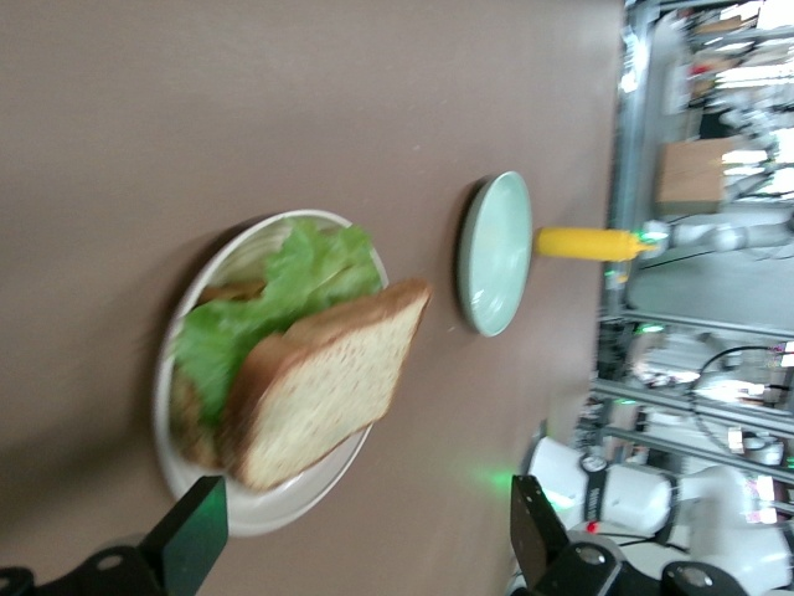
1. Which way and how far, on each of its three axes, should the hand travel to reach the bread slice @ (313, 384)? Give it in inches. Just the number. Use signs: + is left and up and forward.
[1.4, 0.5, 3.6]
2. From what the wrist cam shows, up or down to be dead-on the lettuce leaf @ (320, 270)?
up
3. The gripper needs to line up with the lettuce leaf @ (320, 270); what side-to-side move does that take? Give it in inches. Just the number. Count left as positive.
1.5
